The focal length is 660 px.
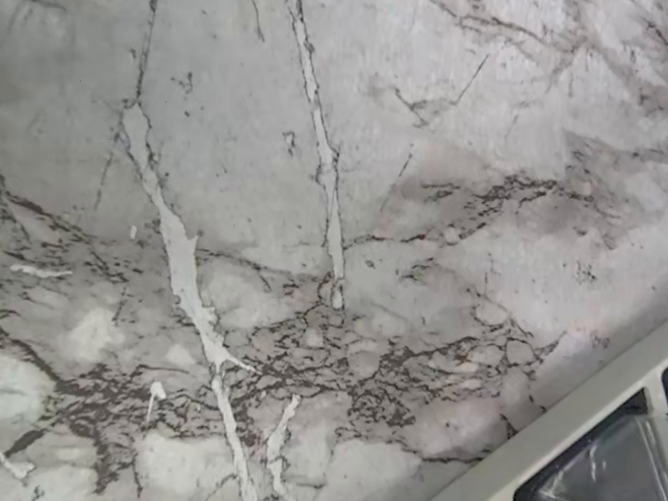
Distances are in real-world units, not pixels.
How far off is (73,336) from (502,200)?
146mm

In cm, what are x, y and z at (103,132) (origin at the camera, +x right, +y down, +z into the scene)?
(-6.1, -2.9, 17.4)

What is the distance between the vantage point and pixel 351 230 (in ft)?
0.68

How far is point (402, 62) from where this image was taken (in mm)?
217

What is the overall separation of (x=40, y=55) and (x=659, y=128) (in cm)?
22.9

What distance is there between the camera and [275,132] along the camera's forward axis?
0.20 meters

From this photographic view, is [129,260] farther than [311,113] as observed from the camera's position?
No

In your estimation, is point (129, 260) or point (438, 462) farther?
point (438, 462)

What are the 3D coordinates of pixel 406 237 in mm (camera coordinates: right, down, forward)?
(23, -3, 214)

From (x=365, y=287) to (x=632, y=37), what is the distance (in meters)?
0.15

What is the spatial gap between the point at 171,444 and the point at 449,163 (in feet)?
0.40

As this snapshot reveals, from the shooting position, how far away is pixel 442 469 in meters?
0.22

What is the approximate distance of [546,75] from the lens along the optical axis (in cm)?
24.4

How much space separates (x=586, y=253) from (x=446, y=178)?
0.218 ft

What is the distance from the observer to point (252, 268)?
19.1 centimetres

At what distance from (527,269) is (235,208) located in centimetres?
10.9

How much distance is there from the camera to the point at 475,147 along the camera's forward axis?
0.750ft

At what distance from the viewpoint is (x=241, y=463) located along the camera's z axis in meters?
0.19

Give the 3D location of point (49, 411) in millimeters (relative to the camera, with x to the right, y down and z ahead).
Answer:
(-72, 39, 165)

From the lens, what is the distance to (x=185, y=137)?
0.604 feet
